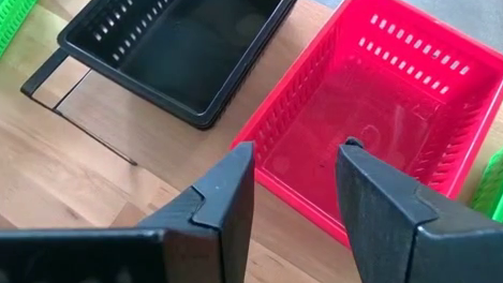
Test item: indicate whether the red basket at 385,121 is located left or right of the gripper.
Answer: Right.
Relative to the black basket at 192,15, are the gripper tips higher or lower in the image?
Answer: Lower.
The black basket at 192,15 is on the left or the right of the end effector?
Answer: Left.
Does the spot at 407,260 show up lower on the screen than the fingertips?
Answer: Yes.
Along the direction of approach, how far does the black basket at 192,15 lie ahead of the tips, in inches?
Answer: 8.1 in.
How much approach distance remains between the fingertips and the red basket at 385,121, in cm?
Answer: 15.6 cm.
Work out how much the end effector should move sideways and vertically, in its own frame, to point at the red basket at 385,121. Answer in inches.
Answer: 3.4 in to the right, then 2.4 in down.
